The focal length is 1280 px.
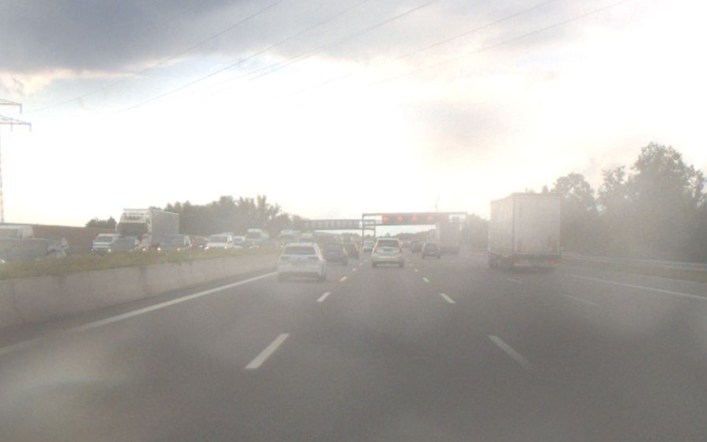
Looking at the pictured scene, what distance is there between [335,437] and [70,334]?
40.3 ft

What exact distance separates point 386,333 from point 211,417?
10.7 m

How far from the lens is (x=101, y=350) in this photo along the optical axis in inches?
721

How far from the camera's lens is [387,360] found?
16855 millimetres

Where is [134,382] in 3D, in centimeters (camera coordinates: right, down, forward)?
(-242, 170, 1419)

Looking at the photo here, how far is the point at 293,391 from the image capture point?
43.8 feet

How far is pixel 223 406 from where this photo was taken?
12.2m

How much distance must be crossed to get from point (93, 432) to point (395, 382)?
4.49m

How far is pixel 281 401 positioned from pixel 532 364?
5.01 metres

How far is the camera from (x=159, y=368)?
15.8m

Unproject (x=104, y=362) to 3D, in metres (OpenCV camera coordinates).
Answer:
(-3.20, 1.74, 16.55)

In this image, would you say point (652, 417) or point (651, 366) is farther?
point (651, 366)

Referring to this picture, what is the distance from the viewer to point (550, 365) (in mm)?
16255

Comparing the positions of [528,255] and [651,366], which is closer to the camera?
[651,366]

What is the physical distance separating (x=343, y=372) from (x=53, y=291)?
38.8 feet

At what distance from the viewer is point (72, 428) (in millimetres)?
10665

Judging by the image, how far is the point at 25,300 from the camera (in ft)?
77.7

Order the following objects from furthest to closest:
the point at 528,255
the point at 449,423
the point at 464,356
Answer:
the point at 528,255, the point at 464,356, the point at 449,423

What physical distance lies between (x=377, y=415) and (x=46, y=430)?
2865 millimetres

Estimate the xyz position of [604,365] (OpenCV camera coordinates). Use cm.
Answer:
(322, 177, 1623)

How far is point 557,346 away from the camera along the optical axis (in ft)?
63.5

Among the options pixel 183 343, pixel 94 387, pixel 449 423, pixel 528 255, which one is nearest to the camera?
pixel 449 423

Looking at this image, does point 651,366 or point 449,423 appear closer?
point 449,423
